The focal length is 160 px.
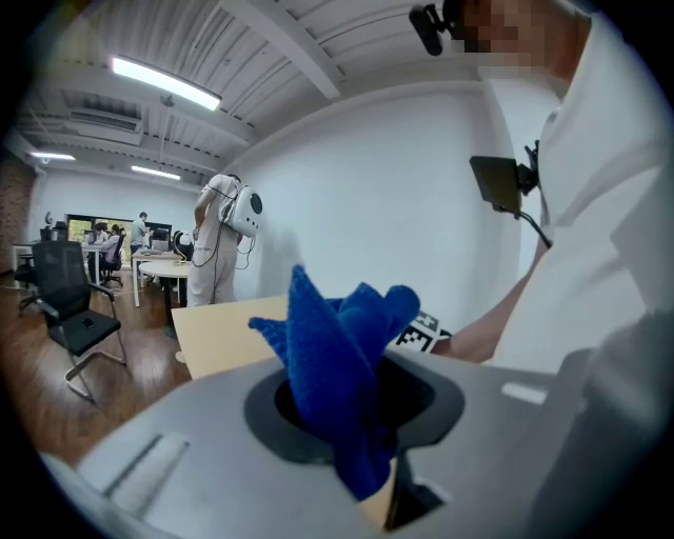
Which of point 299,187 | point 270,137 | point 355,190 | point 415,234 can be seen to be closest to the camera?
point 415,234

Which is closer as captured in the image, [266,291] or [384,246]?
[384,246]

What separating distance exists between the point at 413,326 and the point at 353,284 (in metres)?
0.867

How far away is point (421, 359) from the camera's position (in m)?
0.077

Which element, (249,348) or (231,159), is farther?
(231,159)

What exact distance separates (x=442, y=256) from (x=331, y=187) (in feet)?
3.157

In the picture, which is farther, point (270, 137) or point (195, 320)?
point (270, 137)

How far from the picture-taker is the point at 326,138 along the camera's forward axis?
1.227 m

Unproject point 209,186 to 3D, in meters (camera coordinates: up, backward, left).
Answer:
(0.614, -0.945, 1.006)

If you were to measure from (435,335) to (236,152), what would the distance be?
3.803m

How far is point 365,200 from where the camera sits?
3.485ft

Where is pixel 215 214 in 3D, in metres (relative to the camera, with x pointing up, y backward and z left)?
(0.389, -0.977, 0.925)

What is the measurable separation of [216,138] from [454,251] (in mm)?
3941

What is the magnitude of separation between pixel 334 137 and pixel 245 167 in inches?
65.53

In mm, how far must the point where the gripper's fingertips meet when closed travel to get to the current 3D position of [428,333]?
217

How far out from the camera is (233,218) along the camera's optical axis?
99.4cm

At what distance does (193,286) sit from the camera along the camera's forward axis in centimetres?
94.7

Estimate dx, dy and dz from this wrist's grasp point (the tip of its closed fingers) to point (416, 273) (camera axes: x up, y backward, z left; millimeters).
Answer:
(11, -803, -461)

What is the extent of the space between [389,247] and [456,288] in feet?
1.573

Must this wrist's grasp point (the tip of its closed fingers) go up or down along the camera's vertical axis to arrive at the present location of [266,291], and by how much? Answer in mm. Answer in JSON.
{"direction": "down", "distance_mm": 219}

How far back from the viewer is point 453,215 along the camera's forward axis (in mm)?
786

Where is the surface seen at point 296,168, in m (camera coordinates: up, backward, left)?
(0.977, -1.418, 0.431)

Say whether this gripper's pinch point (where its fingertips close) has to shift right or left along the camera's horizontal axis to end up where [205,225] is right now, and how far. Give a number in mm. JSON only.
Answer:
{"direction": "left", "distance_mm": 1001}

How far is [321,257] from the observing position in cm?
126.6

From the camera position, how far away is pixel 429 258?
0.872 m

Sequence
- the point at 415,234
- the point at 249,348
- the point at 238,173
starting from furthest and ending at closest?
the point at 238,173 → the point at 415,234 → the point at 249,348

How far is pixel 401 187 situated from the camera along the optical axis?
0.933 m
